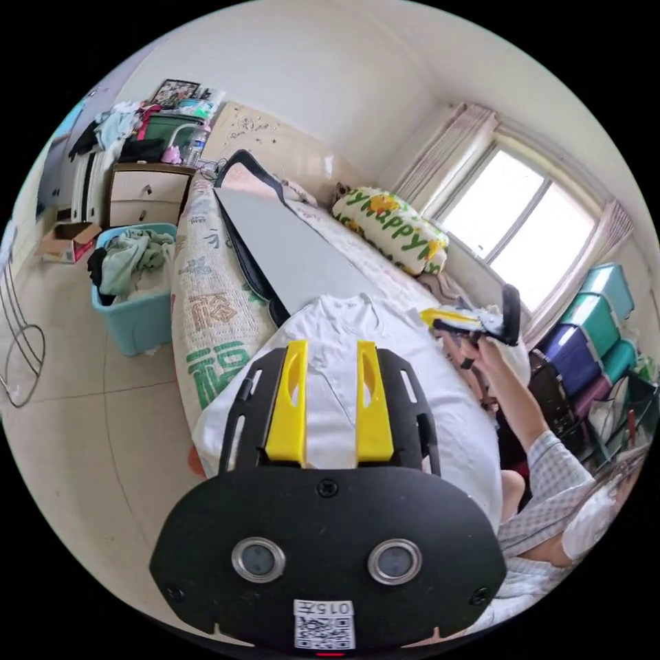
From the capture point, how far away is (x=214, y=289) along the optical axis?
297 millimetres

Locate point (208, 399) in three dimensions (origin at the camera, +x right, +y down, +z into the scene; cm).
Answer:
(-14.4, 7.1, 18.9)

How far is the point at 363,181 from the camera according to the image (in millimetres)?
1831

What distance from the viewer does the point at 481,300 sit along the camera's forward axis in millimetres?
1427

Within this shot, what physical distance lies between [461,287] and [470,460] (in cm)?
166.3

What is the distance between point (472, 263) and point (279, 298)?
6.144 feet

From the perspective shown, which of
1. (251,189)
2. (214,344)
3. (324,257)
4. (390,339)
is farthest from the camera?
(251,189)

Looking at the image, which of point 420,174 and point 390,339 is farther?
point 420,174

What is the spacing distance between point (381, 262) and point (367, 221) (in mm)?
520

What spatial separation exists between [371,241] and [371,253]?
0.364m

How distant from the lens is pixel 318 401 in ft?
0.823

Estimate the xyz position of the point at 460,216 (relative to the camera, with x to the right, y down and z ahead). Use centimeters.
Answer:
(138.6, -131.4, 158.8)

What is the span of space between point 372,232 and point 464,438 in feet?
4.954

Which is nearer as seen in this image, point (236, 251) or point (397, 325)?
point (236, 251)

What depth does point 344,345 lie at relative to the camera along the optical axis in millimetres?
350

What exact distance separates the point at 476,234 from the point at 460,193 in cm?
54.1

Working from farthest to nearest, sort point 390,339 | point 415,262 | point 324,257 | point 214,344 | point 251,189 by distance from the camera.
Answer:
point 415,262 > point 251,189 > point 324,257 > point 390,339 > point 214,344

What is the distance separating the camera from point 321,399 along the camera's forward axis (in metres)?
0.255

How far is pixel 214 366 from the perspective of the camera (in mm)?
214

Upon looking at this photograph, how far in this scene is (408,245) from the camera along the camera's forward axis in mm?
1288

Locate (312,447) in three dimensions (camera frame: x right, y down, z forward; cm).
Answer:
(-2.6, 13.6, 21.6)

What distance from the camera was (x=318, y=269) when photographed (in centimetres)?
52.0

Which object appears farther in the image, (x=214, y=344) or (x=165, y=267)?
(x=165, y=267)
